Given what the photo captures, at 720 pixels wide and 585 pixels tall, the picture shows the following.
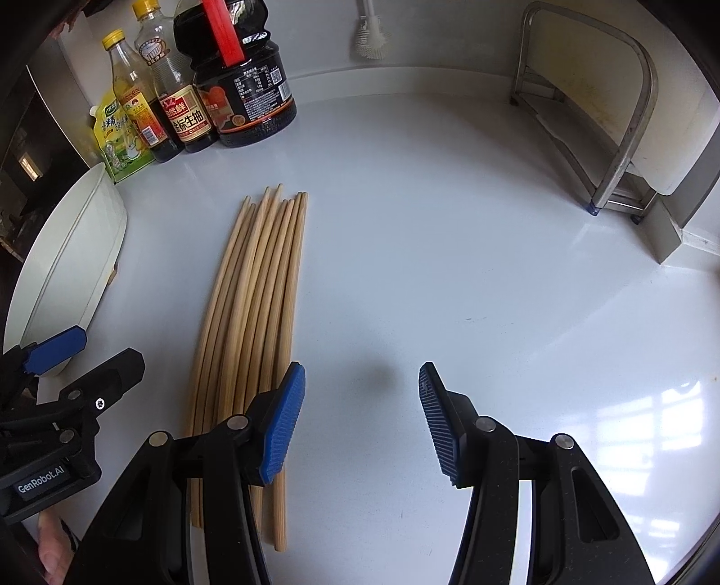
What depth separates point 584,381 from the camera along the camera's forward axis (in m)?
0.121

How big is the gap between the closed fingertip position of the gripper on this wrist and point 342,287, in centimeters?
6.1

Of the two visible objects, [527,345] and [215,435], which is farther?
[527,345]

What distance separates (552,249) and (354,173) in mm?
164

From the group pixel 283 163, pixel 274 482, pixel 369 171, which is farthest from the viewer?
pixel 283 163

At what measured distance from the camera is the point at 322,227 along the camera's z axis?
0.187 m

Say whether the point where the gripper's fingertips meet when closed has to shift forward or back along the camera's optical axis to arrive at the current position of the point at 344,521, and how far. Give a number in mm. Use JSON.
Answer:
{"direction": "back", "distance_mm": 20}

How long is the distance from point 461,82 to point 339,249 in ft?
0.977

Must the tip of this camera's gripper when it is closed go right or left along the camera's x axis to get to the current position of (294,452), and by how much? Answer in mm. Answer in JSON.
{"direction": "left", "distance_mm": 36}

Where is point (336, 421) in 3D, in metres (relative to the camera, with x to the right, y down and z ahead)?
(-0.013, 0.059, 0.133)

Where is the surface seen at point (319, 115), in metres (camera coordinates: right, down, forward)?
(-0.050, -0.225, 0.267)

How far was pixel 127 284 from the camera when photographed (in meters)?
0.196

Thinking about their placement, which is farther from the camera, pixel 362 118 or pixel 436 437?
pixel 362 118

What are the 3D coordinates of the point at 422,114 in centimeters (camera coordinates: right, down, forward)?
(6.8, -21.3, 24.7)

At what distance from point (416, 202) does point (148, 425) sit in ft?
0.829

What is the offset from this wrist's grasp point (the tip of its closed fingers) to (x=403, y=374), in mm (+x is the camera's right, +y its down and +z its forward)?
(21, -1, 10)

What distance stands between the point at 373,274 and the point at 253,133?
22.7 centimetres

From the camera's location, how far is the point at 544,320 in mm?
141

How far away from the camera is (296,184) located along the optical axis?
21.1cm

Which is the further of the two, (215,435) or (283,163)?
(283,163)

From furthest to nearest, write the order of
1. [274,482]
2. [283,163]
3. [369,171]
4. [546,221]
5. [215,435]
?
1. [283,163]
2. [369,171]
3. [546,221]
4. [274,482]
5. [215,435]

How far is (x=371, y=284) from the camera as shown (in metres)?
0.163

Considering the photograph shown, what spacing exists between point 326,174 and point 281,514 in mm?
242

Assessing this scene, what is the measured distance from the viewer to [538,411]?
4.74 inches

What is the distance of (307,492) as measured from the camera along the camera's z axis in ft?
0.387

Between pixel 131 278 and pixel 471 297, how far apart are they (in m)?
0.292

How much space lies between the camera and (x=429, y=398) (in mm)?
103
